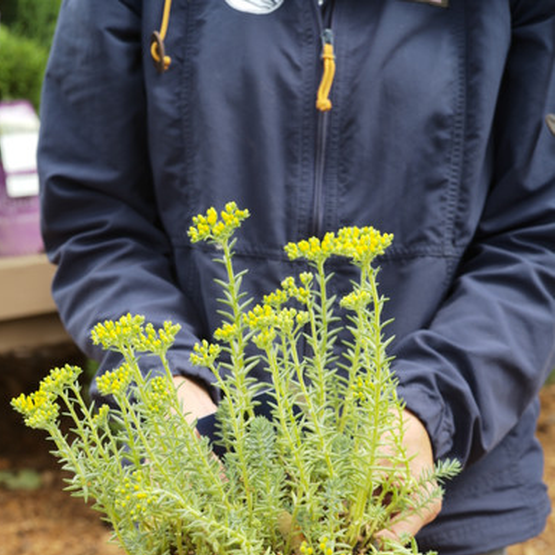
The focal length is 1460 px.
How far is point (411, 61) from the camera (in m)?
1.396
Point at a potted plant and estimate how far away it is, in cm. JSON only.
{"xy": [260, 506], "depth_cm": 117.9}
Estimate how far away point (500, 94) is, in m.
1.431
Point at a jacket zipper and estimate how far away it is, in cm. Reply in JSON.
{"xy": [319, 144], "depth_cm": 142.2}
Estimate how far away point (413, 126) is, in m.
1.409
